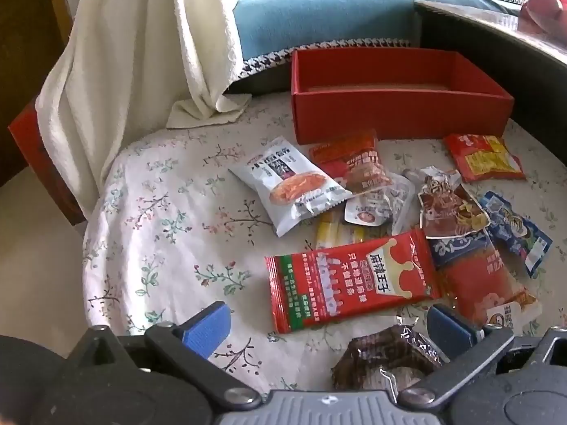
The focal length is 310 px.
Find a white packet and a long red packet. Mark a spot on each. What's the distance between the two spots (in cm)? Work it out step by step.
White packet: at (289, 184), depth ~ 27.0 cm
Long red packet: at (351, 282), depth ~ 23.1 cm
Difference across the image ~ 9.7 cm
Depth difference = 27.0 - 23.1 = 3.9 cm
Total distance = sqrt(difference across the image**2 + depth difference**2) = sqrt(9.7**2 + 3.9**2) = 10.5 cm
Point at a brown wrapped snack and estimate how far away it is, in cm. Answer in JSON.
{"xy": [384, 359], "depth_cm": 19.7}
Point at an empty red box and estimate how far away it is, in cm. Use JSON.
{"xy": [399, 114], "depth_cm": 33.0}
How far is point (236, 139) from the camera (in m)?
0.371
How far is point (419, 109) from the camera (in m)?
0.327
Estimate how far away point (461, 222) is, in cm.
25.2
